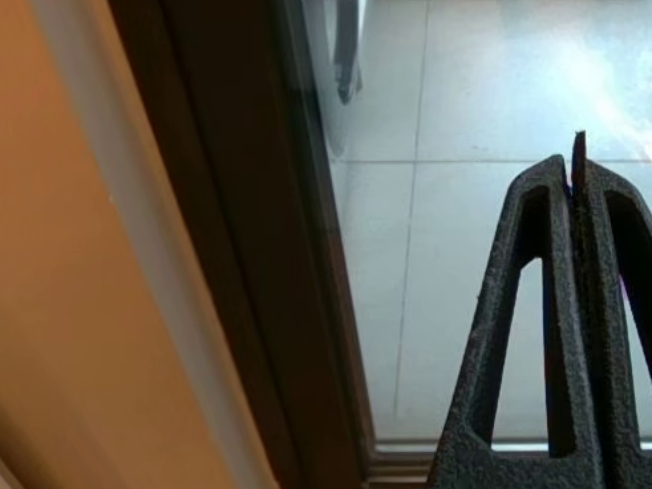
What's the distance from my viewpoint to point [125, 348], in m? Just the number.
0.757
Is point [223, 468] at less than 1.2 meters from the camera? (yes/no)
yes
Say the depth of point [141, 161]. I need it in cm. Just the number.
68.9
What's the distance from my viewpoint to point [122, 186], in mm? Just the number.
648
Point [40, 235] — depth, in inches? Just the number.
26.0
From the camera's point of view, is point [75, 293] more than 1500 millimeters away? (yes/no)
no
